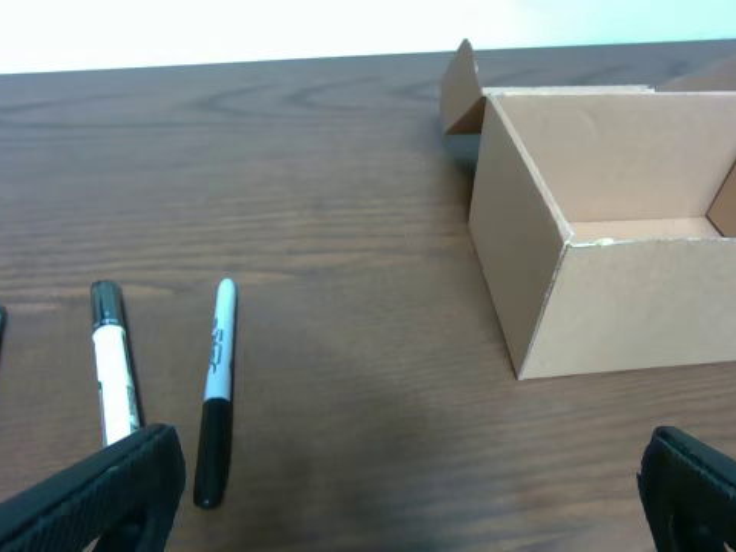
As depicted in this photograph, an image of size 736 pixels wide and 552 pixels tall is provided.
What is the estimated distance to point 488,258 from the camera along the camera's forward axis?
309mm

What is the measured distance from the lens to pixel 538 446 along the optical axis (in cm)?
23.7

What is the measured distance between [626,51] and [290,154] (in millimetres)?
473

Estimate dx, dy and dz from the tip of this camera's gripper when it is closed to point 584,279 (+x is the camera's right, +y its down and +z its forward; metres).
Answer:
(0.090, -0.032, 0.119)

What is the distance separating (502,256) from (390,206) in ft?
0.39

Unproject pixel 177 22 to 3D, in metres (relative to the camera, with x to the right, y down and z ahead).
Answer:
(-0.199, -0.267, 0.537)

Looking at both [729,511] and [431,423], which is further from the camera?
[431,423]

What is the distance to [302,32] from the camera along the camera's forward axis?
563 mm

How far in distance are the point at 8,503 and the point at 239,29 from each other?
57.3cm

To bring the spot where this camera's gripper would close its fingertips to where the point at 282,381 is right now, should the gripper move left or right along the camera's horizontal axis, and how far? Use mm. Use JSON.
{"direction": "left", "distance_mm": 51}

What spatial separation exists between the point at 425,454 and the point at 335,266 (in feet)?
0.46

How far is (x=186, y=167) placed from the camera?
0.41m

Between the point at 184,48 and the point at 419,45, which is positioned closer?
the point at 184,48

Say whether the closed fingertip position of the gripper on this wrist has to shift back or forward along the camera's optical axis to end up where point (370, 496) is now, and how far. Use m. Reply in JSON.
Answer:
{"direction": "forward", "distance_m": 0.129}

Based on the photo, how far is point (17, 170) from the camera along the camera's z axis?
0.41 metres

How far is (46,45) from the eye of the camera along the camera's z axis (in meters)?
0.53

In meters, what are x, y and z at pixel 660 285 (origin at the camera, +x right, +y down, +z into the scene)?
(0.136, 0.005, 0.220)

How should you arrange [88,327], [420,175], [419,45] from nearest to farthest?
[88,327] → [420,175] → [419,45]

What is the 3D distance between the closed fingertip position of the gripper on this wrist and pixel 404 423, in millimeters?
159

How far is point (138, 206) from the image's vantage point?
0.38 m

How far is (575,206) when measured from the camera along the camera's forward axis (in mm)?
352

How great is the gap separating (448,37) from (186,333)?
484mm

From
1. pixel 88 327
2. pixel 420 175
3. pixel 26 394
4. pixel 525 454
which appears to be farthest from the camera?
pixel 420 175

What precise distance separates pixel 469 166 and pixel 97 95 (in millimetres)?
372

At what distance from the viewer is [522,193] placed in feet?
0.80

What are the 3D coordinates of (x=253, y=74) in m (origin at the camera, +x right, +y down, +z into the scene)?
(-0.121, -0.216, 0.543)

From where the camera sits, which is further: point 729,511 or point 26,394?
point 26,394
